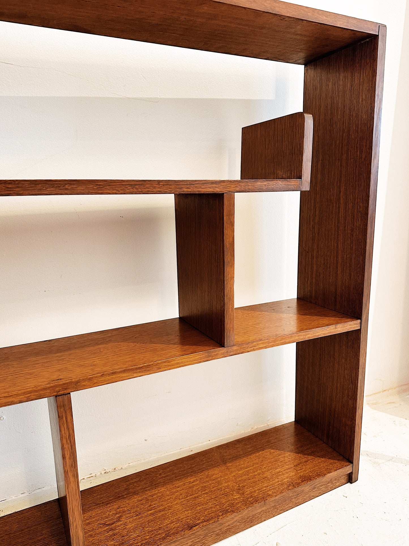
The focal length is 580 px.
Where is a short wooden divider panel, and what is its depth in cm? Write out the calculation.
Position in the image: (206, 263)
Edges: (201, 194), (211, 338)
Apparent size = √((211 - 201)² + (338 - 194)²) = 144 px
Physical size ≈ 25.5 cm
Distance from the camera = focal length × physical size / apparent size = 580 × 25.5 / 144 = 102.7 cm
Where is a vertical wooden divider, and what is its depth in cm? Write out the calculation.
Position in the image: (338, 238)
Edges: (348, 48), (351, 480)
Apparent size = √((351 - 348)² + (480 - 48)²) = 432 px
Physical size ≈ 85.6 cm
Distance from the camera = focal length × physical size / apparent size = 580 × 85.6 / 432 = 114.9 cm
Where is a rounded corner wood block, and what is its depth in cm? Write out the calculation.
Position in the image: (278, 148)
Edges: (241, 161), (312, 137)
Apparent size = √((312 - 241)² + (161 - 137)²) = 75 px
Physical size ≈ 13.3 cm
Distance from the camera = focal length × physical size / apparent size = 580 × 13.3 / 75 = 102.9 cm
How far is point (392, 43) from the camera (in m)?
1.36
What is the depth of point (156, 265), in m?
1.18
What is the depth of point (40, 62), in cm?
101.7
